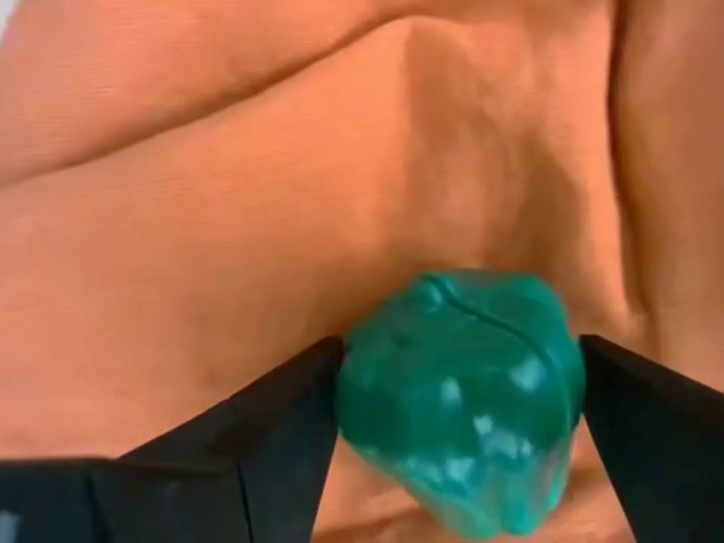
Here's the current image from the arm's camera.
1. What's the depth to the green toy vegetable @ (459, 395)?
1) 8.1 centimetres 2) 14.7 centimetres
1
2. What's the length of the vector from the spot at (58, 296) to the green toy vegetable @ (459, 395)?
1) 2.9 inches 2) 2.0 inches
1
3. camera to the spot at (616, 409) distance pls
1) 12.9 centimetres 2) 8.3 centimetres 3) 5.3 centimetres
2
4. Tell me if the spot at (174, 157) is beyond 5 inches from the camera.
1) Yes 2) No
2
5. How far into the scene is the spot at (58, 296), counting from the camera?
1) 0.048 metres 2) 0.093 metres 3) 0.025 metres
2
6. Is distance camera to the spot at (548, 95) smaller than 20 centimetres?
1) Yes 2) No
1
